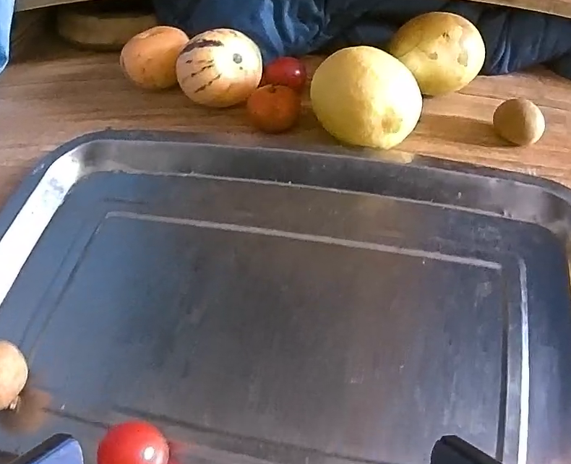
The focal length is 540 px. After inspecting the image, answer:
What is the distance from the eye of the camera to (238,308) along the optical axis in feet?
0.749

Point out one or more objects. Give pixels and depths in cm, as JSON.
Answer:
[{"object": "cherry tomato", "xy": [132, 453], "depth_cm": 16.9}, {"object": "yellow lemon", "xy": [365, 95], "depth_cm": 25.5}, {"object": "striped melon", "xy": [218, 68], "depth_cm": 29.7}, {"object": "orange fruit", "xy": [152, 56], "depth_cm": 32.0}]

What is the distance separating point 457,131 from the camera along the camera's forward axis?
0.299 metres

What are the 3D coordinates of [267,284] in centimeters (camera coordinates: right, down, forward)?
(-0.8, 2.3, 23.5)

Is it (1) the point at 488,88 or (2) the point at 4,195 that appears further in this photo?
(1) the point at 488,88

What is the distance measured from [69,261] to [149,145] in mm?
77

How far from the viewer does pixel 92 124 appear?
0.331m

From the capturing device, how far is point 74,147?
0.290 m

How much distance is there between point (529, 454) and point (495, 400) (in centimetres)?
2.6

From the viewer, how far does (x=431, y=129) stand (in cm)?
30.1

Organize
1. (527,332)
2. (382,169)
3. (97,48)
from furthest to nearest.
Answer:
(97,48) → (382,169) → (527,332)

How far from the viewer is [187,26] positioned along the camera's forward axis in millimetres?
357

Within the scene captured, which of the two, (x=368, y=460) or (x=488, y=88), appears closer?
(x=368, y=460)

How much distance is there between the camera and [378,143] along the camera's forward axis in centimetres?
26.6

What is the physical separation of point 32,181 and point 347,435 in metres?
0.212

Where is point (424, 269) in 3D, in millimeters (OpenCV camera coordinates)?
(62, 16, 234)

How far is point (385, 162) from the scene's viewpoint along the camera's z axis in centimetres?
26.1
